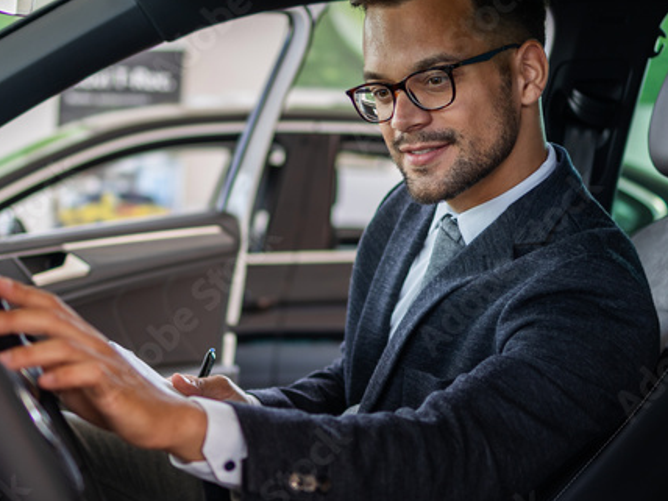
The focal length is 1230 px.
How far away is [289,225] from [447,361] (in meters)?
2.77

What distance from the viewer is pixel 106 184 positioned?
5.35m

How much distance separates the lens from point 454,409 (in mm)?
1366

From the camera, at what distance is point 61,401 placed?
1.17 meters

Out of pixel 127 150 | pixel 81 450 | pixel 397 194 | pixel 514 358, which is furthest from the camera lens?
pixel 127 150

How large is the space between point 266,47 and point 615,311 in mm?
2646

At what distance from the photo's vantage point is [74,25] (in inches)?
77.4

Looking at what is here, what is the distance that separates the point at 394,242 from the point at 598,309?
0.55 m

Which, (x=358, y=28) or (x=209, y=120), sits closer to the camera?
(x=358, y=28)

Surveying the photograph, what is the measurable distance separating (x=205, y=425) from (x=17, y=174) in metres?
2.19

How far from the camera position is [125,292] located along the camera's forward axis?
9.49 feet

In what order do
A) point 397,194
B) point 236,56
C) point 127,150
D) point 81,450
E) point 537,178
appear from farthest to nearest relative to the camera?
point 236,56, point 127,150, point 397,194, point 537,178, point 81,450

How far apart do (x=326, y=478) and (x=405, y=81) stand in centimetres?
69

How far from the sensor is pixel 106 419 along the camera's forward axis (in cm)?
103

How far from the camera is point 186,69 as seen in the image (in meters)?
5.70

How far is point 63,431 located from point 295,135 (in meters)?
3.54

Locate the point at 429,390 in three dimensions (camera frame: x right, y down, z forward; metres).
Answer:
(0.13, 0.19, 1.69)

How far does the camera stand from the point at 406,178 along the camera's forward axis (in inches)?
71.2

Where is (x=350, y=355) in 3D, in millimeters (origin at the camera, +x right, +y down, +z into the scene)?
(27, 173, 2013)

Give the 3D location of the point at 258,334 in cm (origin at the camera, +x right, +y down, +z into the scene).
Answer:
(-25, 28, 400)

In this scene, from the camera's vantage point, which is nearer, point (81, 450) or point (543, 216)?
point (81, 450)

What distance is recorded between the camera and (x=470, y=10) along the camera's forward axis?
5.61 ft

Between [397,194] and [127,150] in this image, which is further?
[127,150]
